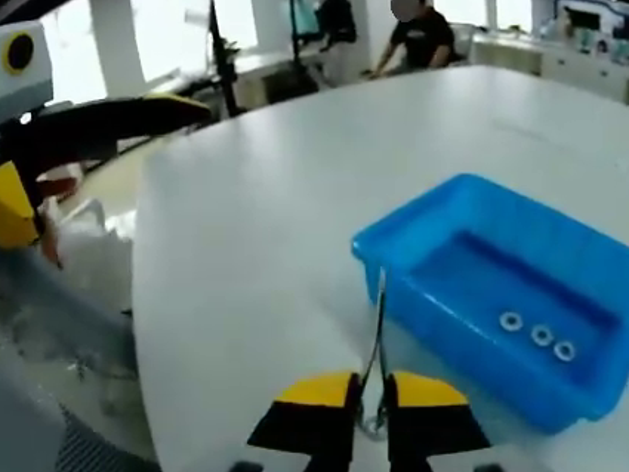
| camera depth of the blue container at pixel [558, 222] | 6.4 in. |
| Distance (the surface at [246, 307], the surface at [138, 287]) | 5.1 in. |
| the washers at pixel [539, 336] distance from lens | 6.1 in. |
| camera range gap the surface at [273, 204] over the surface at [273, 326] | 5.1 in. |
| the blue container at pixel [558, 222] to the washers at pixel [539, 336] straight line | 3.1 in. |
